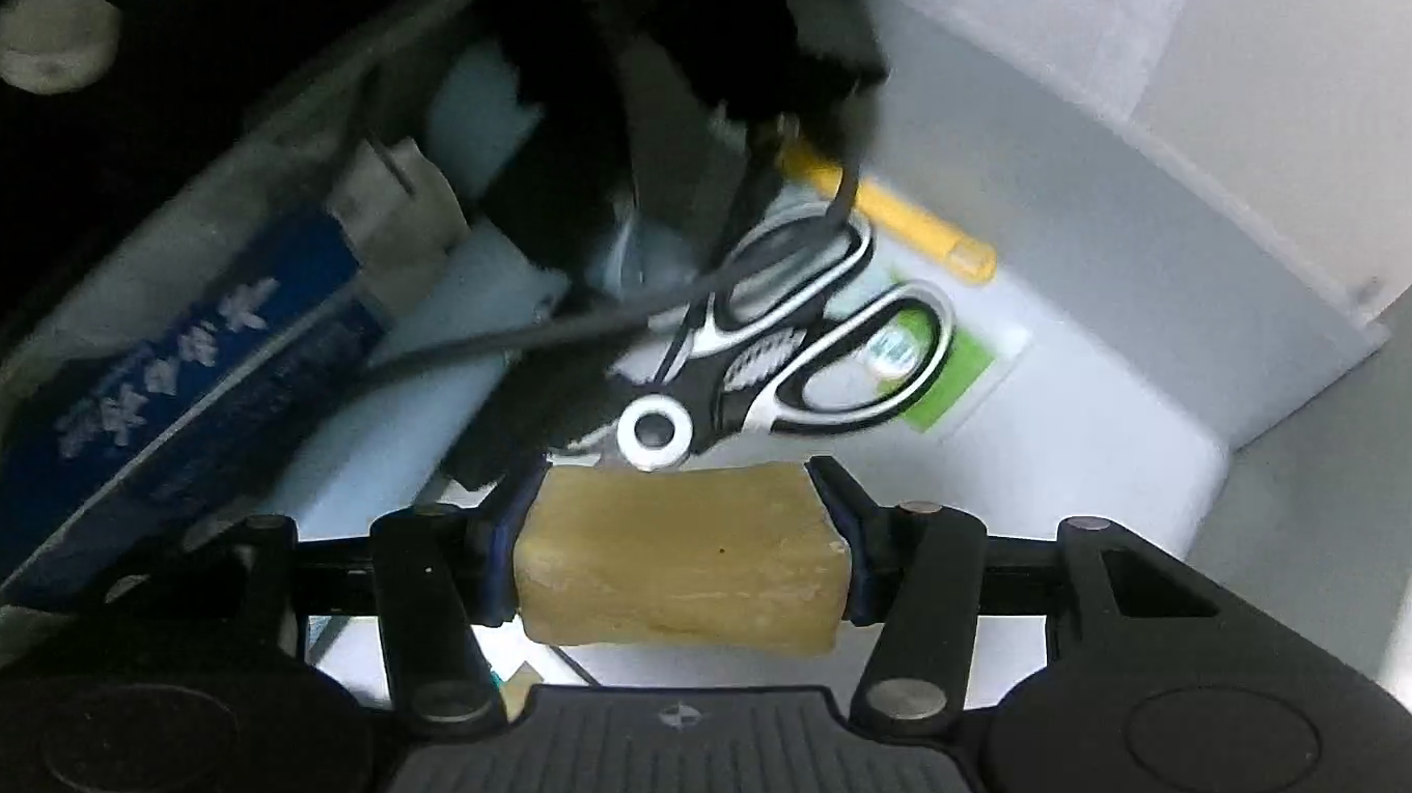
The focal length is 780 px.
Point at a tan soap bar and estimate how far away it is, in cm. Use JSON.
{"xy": [620, 556], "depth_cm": 10.2}
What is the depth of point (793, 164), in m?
0.318
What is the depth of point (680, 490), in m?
0.120
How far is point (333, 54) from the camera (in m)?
0.174
